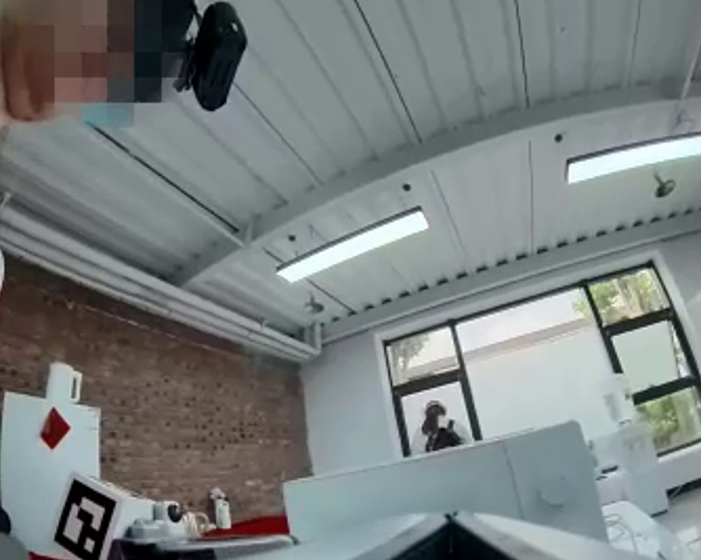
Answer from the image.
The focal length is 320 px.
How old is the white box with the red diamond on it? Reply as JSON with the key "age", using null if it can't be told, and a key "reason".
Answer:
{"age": null, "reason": "The photo doesn't show how old the box is."}
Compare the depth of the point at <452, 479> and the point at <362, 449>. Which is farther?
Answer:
the point at <362, 449>
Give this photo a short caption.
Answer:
Tilted view up toward a workshop ceiling
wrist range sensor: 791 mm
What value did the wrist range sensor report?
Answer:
791 mm
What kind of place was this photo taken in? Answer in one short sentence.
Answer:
It is an indoor workspace with a brick wall, a white metal ceiling and large windows.
